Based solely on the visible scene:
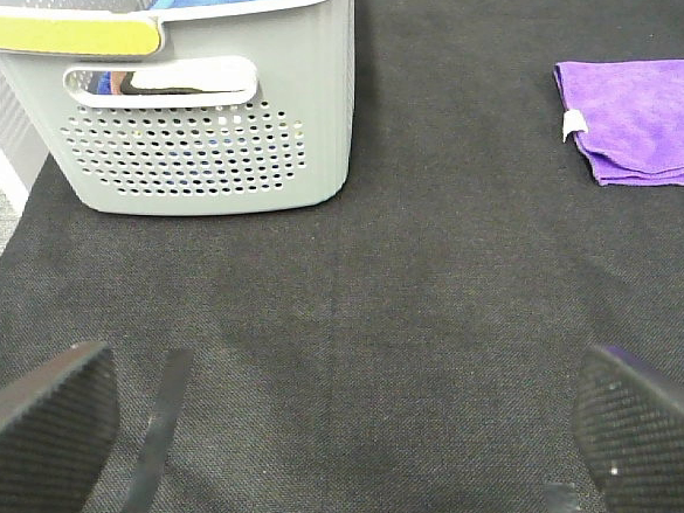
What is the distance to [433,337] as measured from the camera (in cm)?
37.8

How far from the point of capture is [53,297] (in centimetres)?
41.4

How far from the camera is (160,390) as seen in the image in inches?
14.25

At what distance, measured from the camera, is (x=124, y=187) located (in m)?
0.425

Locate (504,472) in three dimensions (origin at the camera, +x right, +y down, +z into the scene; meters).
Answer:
(0.090, 0.119, 0.325)

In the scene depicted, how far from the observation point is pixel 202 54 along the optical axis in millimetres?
330

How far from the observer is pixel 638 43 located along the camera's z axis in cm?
55.5

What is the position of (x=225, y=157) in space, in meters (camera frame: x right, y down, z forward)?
(-0.080, -0.069, 0.396)

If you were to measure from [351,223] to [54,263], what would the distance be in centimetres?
22.1

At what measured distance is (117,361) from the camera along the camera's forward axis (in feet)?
1.245

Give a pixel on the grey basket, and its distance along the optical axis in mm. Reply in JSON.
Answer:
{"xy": [282, 89], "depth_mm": 353}

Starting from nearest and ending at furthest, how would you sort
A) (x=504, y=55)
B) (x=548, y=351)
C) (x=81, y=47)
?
(x=81, y=47) → (x=548, y=351) → (x=504, y=55)

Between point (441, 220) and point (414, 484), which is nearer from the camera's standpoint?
point (414, 484)

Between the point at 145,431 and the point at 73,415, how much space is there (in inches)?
10.84

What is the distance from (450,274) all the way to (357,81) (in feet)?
0.770

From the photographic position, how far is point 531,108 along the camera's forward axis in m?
0.511

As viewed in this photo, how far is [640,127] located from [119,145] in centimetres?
40.4

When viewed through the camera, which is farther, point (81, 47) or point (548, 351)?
point (548, 351)
